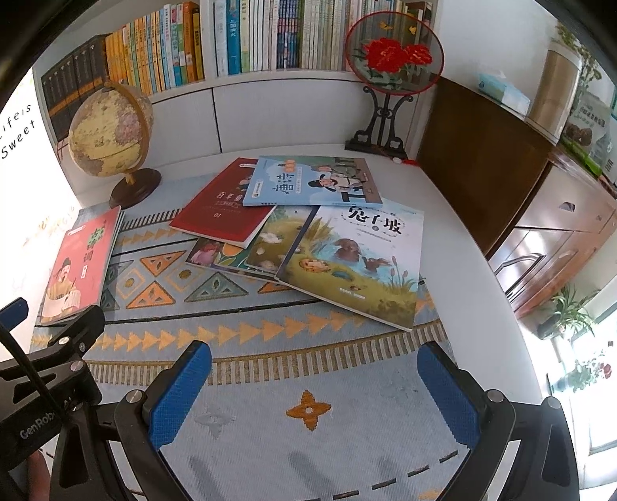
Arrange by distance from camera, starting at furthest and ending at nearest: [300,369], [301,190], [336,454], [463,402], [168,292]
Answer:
[301,190]
[168,292]
[300,369]
[336,454]
[463,402]

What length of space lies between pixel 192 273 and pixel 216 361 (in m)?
0.131

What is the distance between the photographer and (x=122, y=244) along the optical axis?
1.117ft

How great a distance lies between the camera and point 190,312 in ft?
0.890

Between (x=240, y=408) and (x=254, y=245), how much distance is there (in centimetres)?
20.5

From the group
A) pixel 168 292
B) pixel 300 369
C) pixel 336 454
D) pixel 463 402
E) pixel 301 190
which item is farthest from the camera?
pixel 301 190

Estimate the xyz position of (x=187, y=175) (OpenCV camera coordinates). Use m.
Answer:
(-0.265, -0.171, 0.472)

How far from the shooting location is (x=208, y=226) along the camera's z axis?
1.147 feet

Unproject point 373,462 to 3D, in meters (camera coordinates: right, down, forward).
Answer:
(0.064, 0.208, 0.167)

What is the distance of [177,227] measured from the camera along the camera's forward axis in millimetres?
358

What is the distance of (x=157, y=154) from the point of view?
1.603ft

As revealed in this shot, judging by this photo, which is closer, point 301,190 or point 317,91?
point 301,190

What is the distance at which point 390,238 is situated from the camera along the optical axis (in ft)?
1.130

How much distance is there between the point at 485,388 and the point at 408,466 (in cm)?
13.9

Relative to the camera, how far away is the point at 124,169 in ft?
1.173

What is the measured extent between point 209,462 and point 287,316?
192mm

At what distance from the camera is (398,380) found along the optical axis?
22.5 centimetres

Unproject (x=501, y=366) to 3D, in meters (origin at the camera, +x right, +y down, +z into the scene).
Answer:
(0.264, 0.150, 0.224)

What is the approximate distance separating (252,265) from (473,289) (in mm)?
321

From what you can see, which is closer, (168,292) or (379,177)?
(168,292)

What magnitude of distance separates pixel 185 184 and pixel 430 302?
49.0cm

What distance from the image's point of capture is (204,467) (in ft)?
0.505
